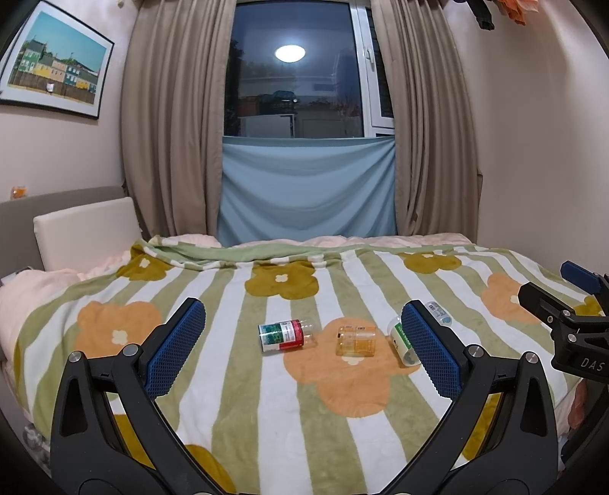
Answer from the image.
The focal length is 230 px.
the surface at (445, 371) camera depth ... 6 centimeters.
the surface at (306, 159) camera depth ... 133 centimeters.
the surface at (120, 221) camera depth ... 92 centimeters.
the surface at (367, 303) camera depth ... 63 centimeters.
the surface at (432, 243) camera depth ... 108 centimeters.
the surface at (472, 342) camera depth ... 40 centimeters.
